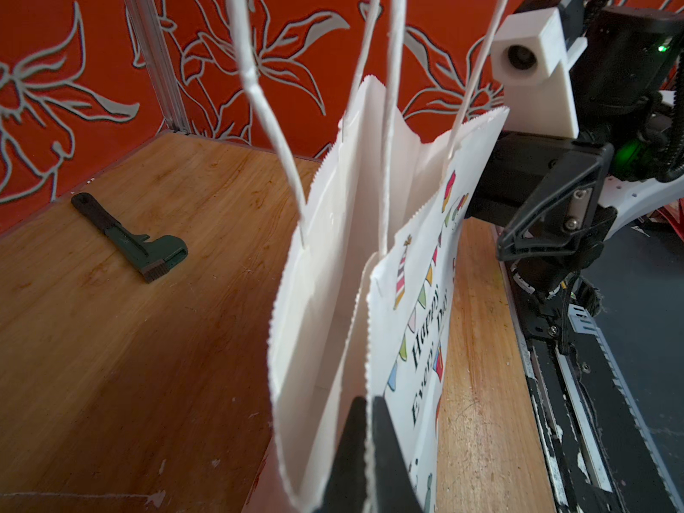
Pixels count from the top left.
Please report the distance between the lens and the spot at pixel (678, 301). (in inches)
16.3in
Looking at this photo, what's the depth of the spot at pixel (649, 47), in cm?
15.0cm
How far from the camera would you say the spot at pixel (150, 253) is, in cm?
40.7cm
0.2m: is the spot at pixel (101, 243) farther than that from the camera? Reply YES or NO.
YES
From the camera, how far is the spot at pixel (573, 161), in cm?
16.0cm
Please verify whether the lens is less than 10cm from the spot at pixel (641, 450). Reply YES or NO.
NO
